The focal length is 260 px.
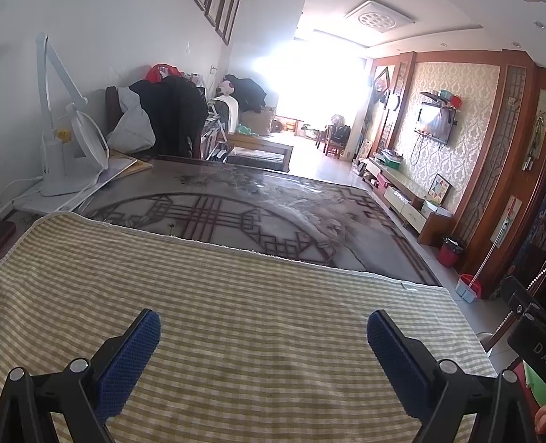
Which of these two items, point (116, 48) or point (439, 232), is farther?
point (439, 232)

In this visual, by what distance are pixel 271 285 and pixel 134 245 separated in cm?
20.0

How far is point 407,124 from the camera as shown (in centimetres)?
333.9

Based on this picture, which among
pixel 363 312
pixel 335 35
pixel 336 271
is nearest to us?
pixel 363 312

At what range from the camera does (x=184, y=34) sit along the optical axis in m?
1.165

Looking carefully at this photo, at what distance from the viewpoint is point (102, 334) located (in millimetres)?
194

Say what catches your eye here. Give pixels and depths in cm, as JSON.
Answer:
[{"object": "checked cloth", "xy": [264, 336], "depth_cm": 24.7}]

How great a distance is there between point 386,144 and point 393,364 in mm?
4405

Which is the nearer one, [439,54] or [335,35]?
[439,54]

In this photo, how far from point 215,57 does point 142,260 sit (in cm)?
261.6

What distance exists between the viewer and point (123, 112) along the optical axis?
2.239 feet

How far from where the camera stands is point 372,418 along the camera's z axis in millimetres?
176

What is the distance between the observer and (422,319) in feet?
1.027

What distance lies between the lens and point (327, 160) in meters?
4.476

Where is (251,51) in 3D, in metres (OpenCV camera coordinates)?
(-0.275, -2.336, 2.963)

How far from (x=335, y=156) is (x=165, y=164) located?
462.5 centimetres

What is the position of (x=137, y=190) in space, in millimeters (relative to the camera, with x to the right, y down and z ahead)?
(-278, -68, 478)

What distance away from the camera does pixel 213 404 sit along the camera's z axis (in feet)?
0.556
